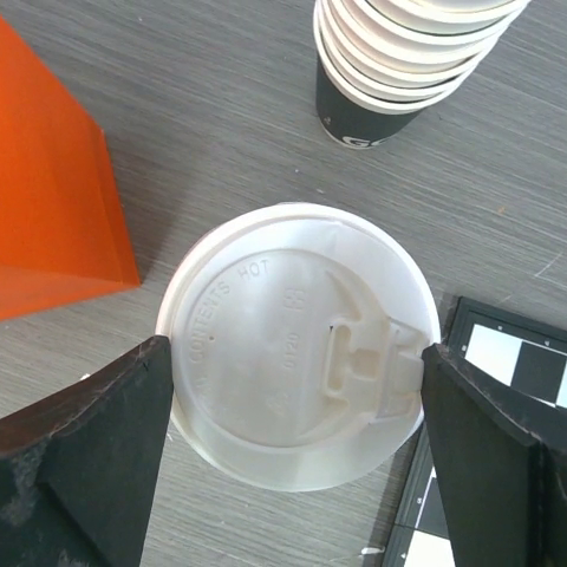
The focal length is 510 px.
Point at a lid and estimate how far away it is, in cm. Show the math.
Pixel: (298, 319)
Edge pixels: (276, 206), (326, 486)
Apparent size = √((326 − 276)² + (486 − 206)²) = 284 px
Actual size ≈ 8.3 cm
Depth = focal length × actual size / apparent size = 510 × 8.3 / 284 = 14.9 cm
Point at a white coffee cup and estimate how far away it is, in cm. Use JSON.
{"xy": [466, 24], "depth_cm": 19.2}
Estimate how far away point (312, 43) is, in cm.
37.1
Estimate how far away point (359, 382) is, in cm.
14.7
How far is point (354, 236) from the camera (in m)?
0.152
